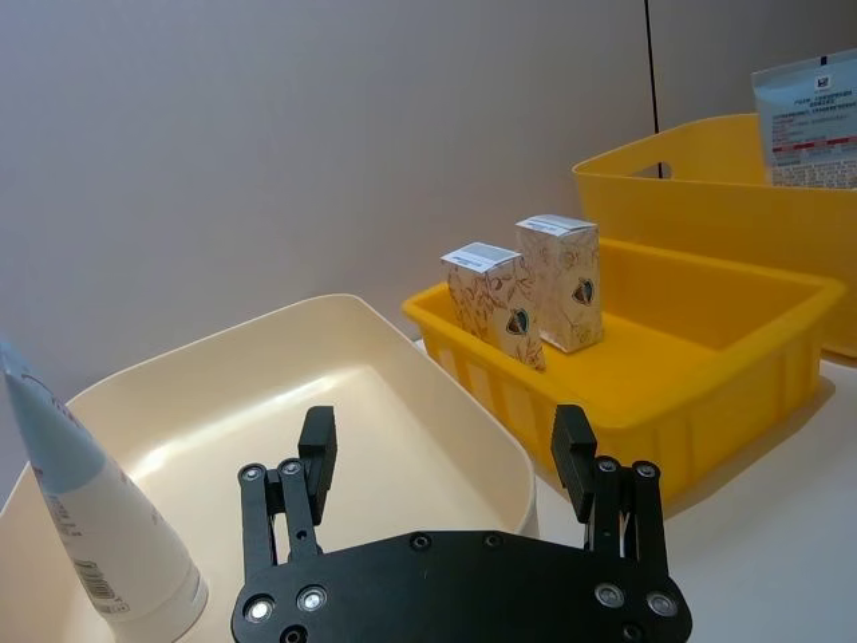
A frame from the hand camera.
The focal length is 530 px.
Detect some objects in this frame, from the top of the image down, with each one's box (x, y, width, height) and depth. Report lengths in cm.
- light blue plastic packet: [753, 48, 104, 141]; 34.1 cm
- yellow plastic basket: [573, 115, 284, 241]; 36.8 cm
- small floral box: [517, 214, 86, 138]; 38.8 cm
- yellow plastic basket: [403, 238, 441, 259]; 38.1 cm
- small floral box: [442, 242, 103, 128]; 36.6 cm
- cream plastic bin: [0, 295, 534, 348]; 36.7 cm
- white squeeze tube: [0, 343, 208, 300]; 25.4 cm

